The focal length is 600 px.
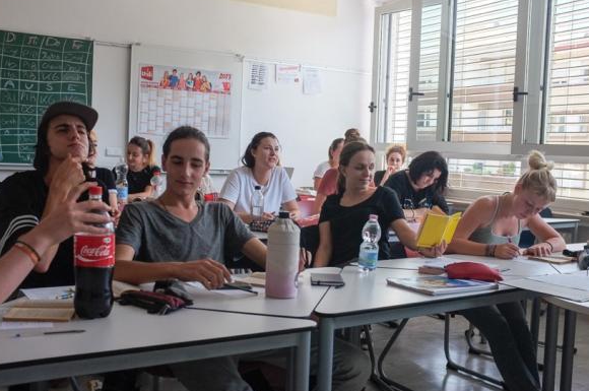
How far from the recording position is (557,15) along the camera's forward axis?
4.74 metres

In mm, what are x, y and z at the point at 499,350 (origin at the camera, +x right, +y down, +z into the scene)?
(842, 640, 2451)

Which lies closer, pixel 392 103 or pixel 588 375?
pixel 588 375

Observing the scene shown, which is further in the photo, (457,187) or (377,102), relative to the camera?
(377,102)

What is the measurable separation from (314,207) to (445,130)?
196 cm

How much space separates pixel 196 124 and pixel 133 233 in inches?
168

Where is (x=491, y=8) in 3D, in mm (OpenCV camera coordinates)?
(1749, -1663, 5320)

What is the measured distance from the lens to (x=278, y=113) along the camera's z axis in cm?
655

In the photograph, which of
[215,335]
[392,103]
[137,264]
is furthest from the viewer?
[392,103]

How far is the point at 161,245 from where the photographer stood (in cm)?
200

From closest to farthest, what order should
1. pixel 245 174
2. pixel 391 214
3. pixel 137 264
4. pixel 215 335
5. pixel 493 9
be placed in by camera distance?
pixel 215 335
pixel 137 264
pixel 391 214
pixel 245 174
pixel 493 9

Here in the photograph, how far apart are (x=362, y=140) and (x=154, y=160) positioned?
2.90 m

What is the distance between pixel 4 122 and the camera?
5.29 m

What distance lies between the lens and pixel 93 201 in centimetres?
137

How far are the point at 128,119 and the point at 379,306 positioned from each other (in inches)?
180

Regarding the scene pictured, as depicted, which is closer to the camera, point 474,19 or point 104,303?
point 104,303

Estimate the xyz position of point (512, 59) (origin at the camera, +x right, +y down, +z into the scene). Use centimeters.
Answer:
(186, -116, 510)

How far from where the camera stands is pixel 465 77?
217 inches

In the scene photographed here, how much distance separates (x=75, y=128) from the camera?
206 centimetres

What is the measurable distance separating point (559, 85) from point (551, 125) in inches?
12.3

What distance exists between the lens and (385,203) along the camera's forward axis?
8.95 ft

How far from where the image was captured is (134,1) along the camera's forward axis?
5.73 metres

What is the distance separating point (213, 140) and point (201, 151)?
4.11m
